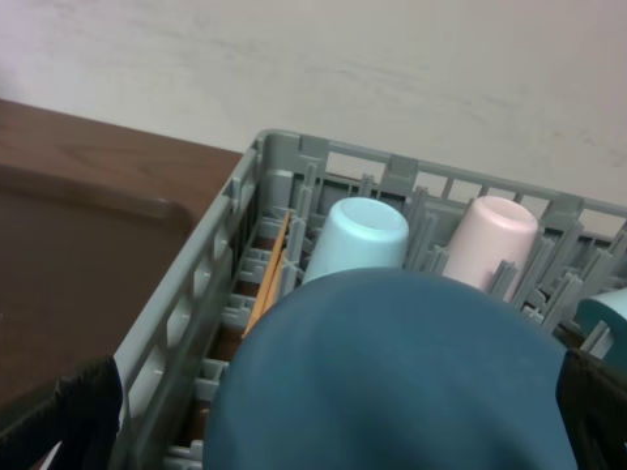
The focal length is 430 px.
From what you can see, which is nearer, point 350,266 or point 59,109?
point 350,266

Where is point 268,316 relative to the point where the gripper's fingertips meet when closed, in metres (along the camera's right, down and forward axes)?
(-0.026, 0.002, 0.097)

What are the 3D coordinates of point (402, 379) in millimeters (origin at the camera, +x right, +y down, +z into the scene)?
(36, 58, 168)

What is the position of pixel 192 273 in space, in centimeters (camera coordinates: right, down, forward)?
(-6.4, 2.1, 23.3)

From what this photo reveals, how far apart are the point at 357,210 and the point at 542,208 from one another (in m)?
0.274

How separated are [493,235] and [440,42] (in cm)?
30.5

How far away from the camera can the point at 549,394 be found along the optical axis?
171 mm

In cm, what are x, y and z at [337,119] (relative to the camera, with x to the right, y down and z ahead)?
(3.4, -15.9, 58.3)

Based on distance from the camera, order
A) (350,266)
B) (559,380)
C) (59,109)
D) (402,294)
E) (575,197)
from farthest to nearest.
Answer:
(59,109) → (575,197) → (350,266) → (402,294) → (559,380)

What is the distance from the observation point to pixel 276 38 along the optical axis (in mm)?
540

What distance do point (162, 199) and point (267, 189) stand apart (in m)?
0.112

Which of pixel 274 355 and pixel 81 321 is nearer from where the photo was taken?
pixel 274 355

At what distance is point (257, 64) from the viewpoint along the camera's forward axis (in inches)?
22.01

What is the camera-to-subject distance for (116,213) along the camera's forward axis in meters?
0.426

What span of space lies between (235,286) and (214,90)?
34.3cm

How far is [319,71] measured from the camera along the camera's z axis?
554mm

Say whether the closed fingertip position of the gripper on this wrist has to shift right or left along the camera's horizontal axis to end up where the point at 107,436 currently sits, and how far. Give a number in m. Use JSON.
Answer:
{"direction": "left", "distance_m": 0.048}

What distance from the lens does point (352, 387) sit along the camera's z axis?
0.528ft

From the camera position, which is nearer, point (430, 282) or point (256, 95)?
point (430, 282)

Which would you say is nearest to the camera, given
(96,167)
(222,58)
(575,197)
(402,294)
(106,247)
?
(402,294)

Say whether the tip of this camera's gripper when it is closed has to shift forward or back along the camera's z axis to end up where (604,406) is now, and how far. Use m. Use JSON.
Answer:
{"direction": "back", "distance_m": 0.024}

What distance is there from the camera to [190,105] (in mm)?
599

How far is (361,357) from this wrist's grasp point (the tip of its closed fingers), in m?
0.084

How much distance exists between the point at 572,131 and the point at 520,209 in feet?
0.959

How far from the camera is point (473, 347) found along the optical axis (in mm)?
189

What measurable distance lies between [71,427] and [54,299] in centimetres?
28.3

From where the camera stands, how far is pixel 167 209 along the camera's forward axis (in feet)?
1.463
